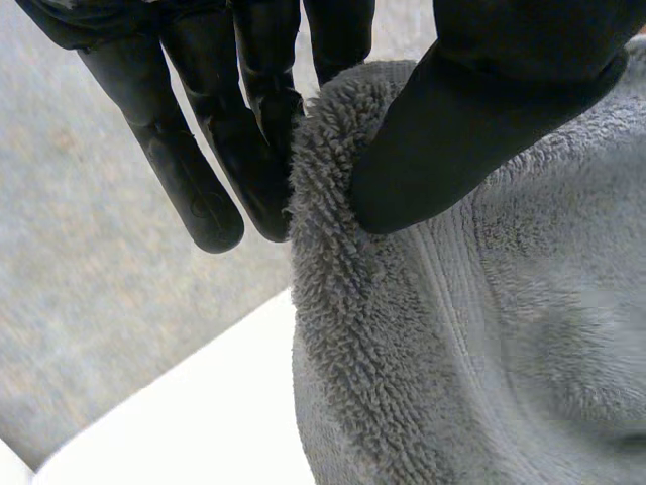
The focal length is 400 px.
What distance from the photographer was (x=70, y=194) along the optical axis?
2.025ft

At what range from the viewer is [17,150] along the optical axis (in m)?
0.583

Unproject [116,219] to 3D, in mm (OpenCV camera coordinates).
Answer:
(-341, -43, 649)

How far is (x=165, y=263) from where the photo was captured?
0.686 m

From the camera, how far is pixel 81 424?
651mm

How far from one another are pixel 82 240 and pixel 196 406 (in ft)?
1.050

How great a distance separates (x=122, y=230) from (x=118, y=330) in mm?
169

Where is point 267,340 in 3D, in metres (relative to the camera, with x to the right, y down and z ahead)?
(-0.092, 0.155, 0.651)

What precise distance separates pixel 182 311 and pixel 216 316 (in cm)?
6.2

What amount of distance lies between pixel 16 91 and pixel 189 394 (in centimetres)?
51.7

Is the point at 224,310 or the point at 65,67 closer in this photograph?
the point at 65,67

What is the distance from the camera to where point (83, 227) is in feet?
2.065

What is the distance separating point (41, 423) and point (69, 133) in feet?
1.518

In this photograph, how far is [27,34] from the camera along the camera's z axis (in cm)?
57.6

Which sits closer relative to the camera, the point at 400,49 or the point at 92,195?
the point at 92,195

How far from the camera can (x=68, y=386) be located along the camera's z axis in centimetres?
64.0

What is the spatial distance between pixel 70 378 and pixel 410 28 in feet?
3.068

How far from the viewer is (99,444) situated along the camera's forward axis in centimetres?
59.4

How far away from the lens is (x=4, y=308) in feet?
1.956

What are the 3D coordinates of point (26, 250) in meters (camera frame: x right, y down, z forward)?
(-0.455, 0.006, 0.600)

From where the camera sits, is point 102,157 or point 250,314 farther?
point 250,314
